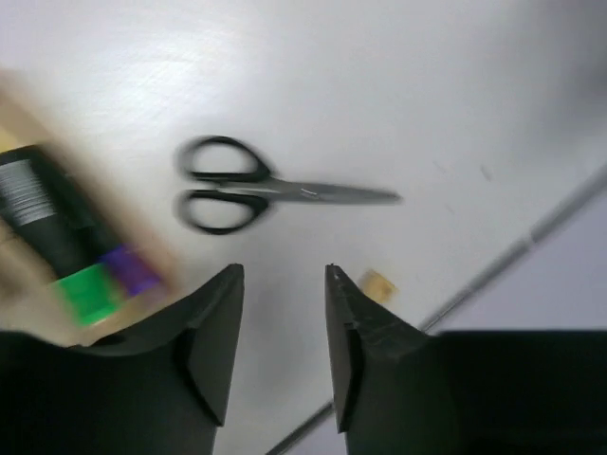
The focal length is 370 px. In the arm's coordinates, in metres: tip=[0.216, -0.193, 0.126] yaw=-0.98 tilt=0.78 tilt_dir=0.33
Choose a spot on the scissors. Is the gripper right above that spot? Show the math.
Scissors: pixel (257, 185)
Spot straight below the gripper: (249, 232)
Offset right in the picture ≈ 0.005 m
Offset up in the picture ≈ 0.033 m
Picture right, in the arm's axes = (cos(yaw), sin(yaw)) = (cos(-0.98), sin(-0.98)) = (0.557, -0.830)
Picture up, in the arm's axes = (-sin(yaw), cos(yaw)) = (0.830, 0.557)
Move = offset right × picture right + offset up × picture up = 0.005 × (0.557, -0.830) + 0.033 × (0.830, 0.557) = (0.030, 0.014) m
Goal = tip + move = (0.216, -0.193) + (0.030, 0.014) = (0.246, -0.179) m
Distance to move = √(0.030² + 0.014²) = 0.033 m
Lined up (within 0.02 m)? 0.033 ≥ 0.02, so no
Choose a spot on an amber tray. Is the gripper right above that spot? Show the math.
Amber tray: pixel (156, 257)
Spot straight below the gripper: (249, 232)
Offset right in the picture ≈ -0.062 m
Offset up in the picture ≈ -0.016 m
Picture right, in the arm's axes = (cos(yaw), sin(yaw)) = (cos(-0.98), sin(-0.98)) = (0.557, -0.830)
Picture up, in the arm's axes = (-sin(yaw), cos(yaw)) = (0.830, 0.557)
Move = offset right × picture right + offset up × picture up = -0.062 × (0.557, -0.830) + (-0.016) × (0.830, 0.557) = (-0.048, 0.043) m
Goal = tip + move = (0.216, -0.193) + (-0.048, 0.043) = (0.168, -0.150) m
Distance to move = √((-0.048)² + 0.043²) = 0.064 m
Lined up (within 0.02 m)? 0.064 ≥ 0.02, so no
